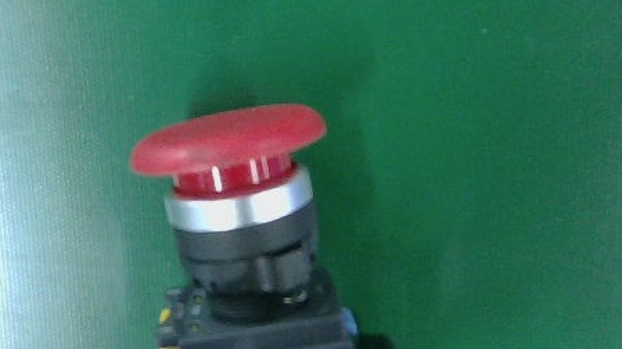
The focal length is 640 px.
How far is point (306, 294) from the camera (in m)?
0.14
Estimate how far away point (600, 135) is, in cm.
15.2
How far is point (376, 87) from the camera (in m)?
0.15
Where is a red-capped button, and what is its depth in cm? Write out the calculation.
Location: (223, 154)
Opposite edges: (133, 169), (319, 138)
Size in the image = sqrt((319 - 133)^2 + (169 - 138)^2) = 189 px
Actual size ≈ 4.0 cm
Distance from the camera = focal length * actual size / size in the image = 640 * 4.0 / 189 = 13.5 cm
